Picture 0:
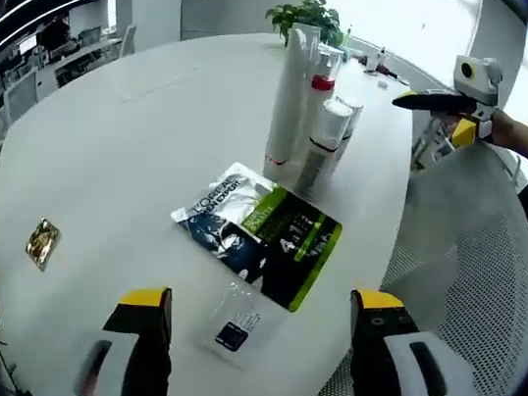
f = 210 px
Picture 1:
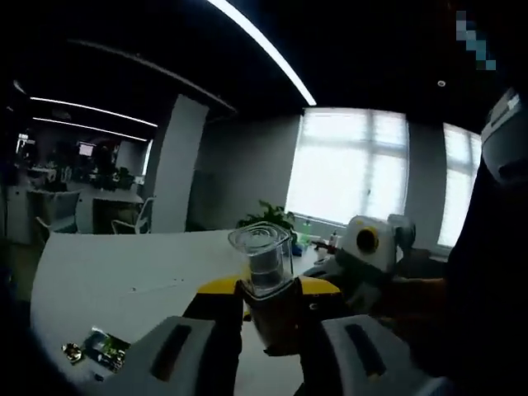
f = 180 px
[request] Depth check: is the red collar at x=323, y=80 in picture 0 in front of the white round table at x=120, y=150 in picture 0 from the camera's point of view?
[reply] yes
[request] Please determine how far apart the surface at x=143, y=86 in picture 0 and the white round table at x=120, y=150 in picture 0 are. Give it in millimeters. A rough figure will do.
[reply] 273
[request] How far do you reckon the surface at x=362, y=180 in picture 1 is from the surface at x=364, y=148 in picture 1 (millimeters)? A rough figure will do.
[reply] 482
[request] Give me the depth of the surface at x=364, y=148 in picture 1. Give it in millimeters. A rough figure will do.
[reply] 2194
